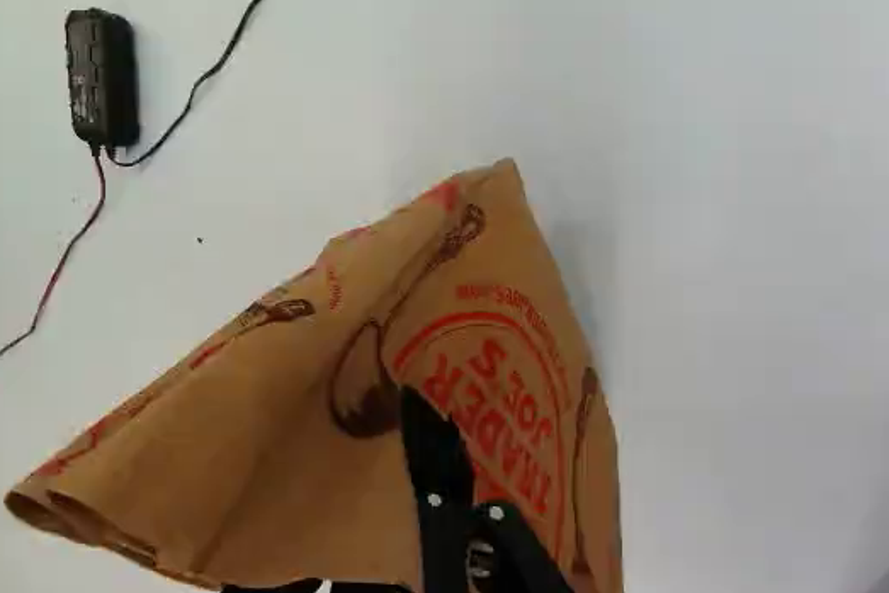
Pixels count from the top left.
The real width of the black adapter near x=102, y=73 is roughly 9.4cm.
